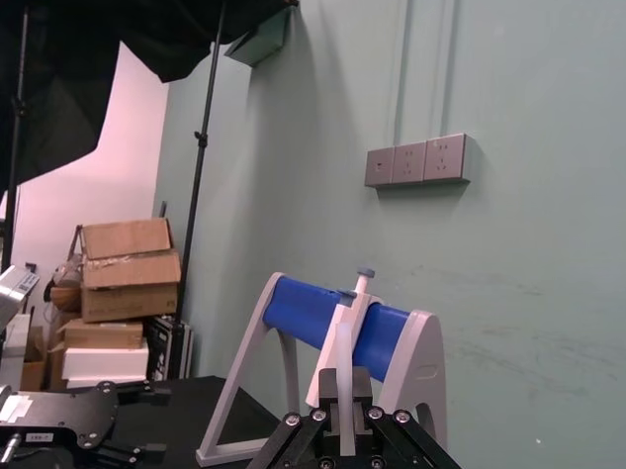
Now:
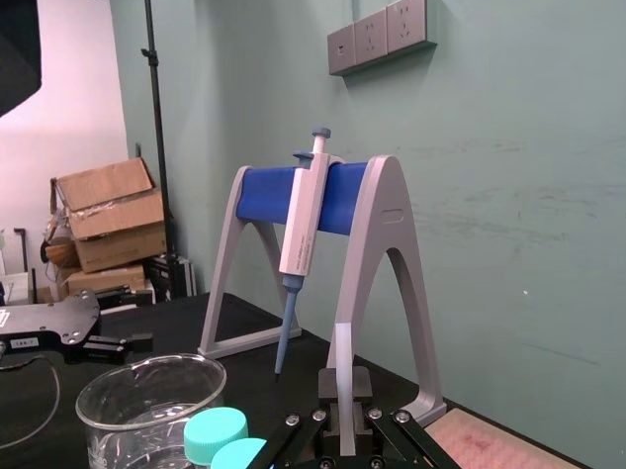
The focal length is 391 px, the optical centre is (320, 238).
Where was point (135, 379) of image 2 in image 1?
out of view
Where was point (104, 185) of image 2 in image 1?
[125, 239]
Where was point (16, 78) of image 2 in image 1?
[77, 139]
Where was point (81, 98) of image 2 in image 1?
[123, 153]
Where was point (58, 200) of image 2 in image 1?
[78, 245]
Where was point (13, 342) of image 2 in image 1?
[28, 436]
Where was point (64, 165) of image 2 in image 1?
[92, 213]
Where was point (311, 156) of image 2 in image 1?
[353, 295]
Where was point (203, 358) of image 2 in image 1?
out of view
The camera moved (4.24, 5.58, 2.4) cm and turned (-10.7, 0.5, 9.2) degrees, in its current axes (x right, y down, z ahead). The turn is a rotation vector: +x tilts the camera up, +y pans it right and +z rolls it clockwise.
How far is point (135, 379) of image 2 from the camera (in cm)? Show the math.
Same point in image 1: out of view, so can't triangulate
Depth by eye ~ 29.8 cm
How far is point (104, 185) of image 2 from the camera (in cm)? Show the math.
Same point in image 1: (125, 239)
Lens distortion: small
Corrected for the turn = (125, 239) rotated by (10.7, -0.5, -9.2) degrees = (116, 198)
Disparity in y = 198 - 185 = 13 px
Pixels from centre = 198 - 238 = -40 px
Depth = (focal length * move down - pixels from centre * move ahead) / disparity = (391 * 5.58 - (-40) * 2.4) / 13 = (2181.78 - (-96)) / 13 = 2277.78 / 13 = 175.2 cm
